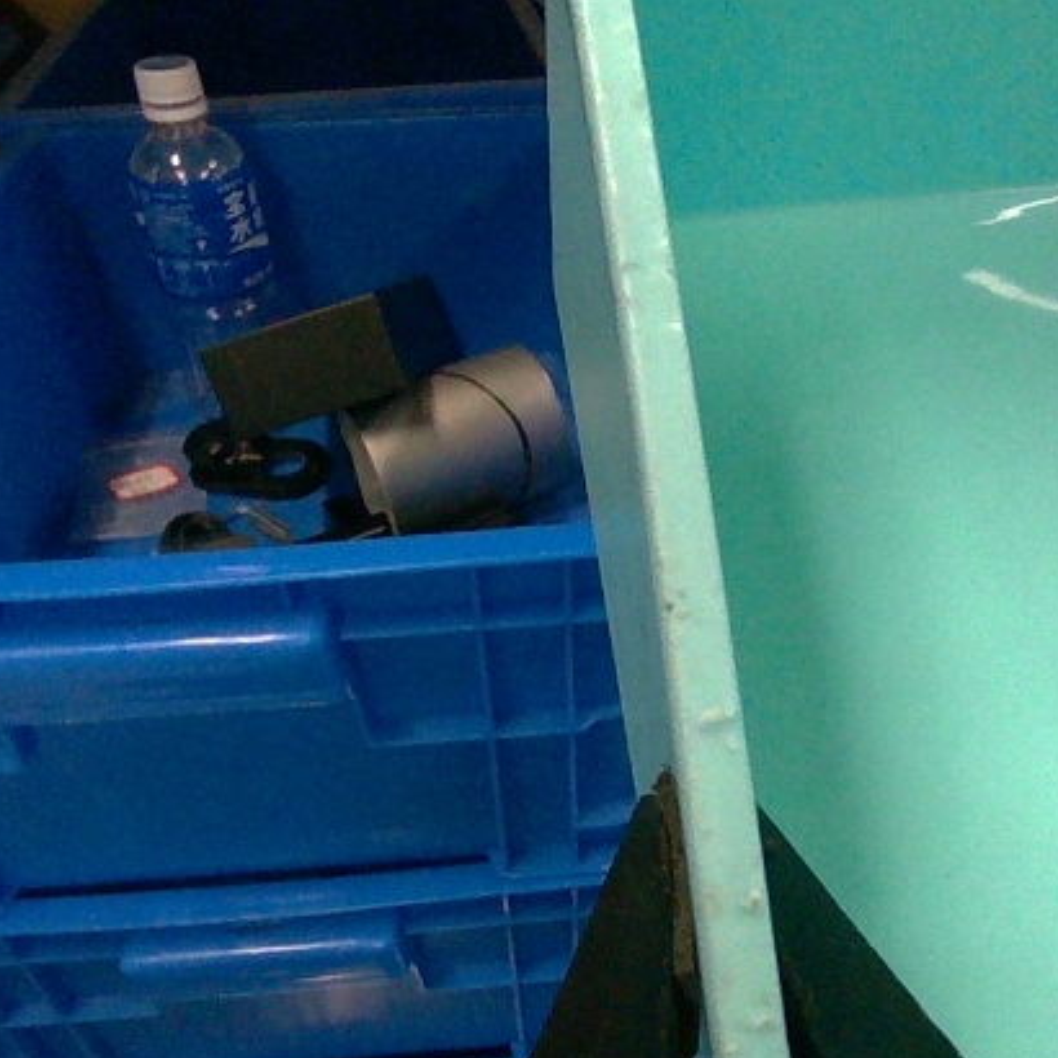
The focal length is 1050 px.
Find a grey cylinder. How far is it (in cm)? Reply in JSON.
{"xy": [465, 445], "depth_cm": 48.1}
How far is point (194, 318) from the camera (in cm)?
58.0
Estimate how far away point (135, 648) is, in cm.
28.4
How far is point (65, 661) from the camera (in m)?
0.287
